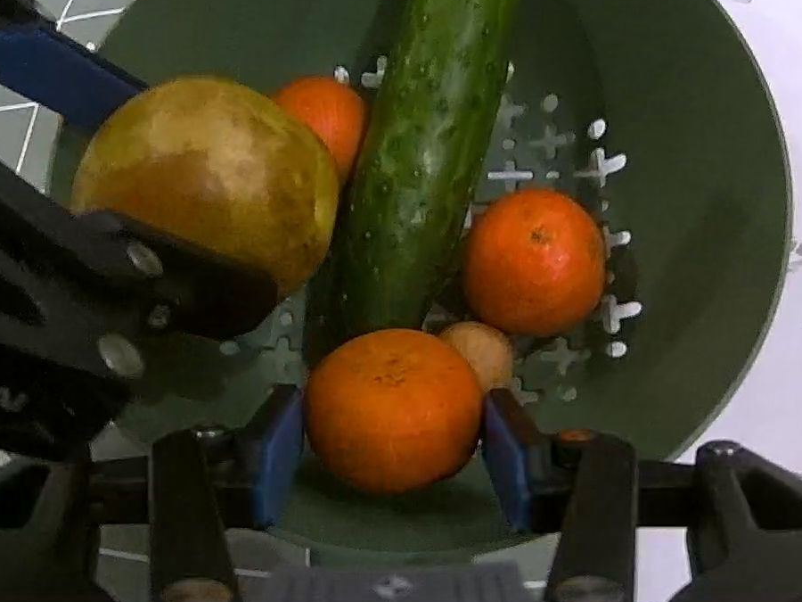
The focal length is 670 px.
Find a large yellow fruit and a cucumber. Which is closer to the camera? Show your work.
Large yellow fruit: pixel (204, 161), depth ≈ 13.7 cm
Cucumber: pixel (441, 88), depth ≈ 19.0 cm
Depths: 13.7 < 19.0
Answer: large yellow fruit
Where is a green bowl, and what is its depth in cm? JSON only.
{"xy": [629, 61], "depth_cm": 20.2}
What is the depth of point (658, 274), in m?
0.195
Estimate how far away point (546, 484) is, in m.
0.096
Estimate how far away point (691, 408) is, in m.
0.134
